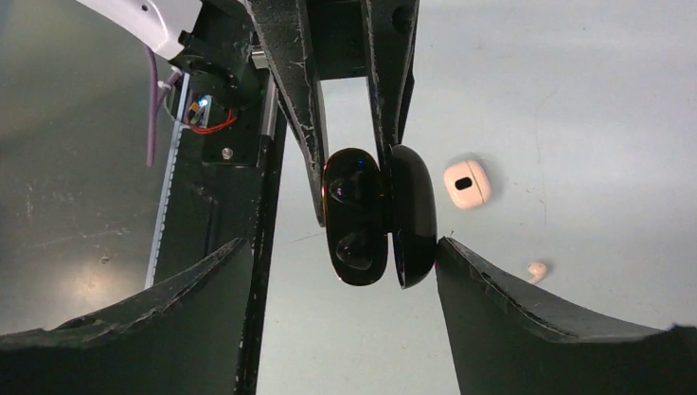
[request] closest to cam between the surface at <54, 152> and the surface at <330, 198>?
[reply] The surface at <330, 198>.
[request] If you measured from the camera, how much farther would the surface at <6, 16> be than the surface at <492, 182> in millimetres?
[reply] 134mm.
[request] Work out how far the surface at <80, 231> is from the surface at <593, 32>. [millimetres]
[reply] 691mm.
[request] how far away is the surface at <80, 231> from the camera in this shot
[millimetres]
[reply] 511mm.
